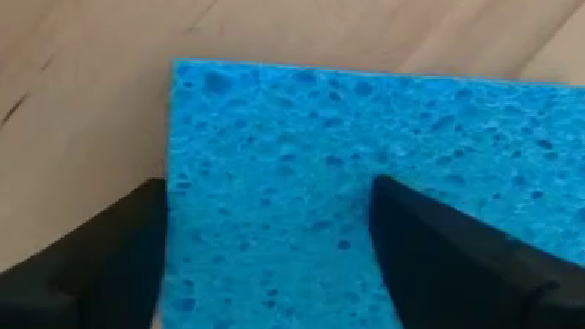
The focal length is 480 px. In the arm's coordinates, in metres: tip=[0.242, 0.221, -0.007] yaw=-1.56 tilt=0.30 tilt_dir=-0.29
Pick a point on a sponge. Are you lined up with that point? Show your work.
Sponge: pixel (285, 204)
Going straight down, the gripper lands at: (273, 203)
Gap right in the picture ≈ 0.001 m
Gap up in the picture ≈ 0.001 m
Picture right, in the arm's axes = (cos(yaw), sin(yaw)) = (cos(-1.56), sin(-1.56)) = (0.011, -1.000)
Picture up, in the arm's axes = (-sin(yaw), cos(yaw)) = (1.000, 0.011)
Move = gap right × picture right + gap up × picture up = 0.001 × (0.011, -1.000) + 0.001 × (1.000, 0.011) = (0.001, -0.001) m
Goal = tip + move = (0.242, 0.221) + (0.001, -0.001) = (0.243, 0.220) m
Distance to move = √(0.001² + (-0.001)²) = 0.001 m
Lined up (within 0.02 m)? 0.001 < 0.02, so yes
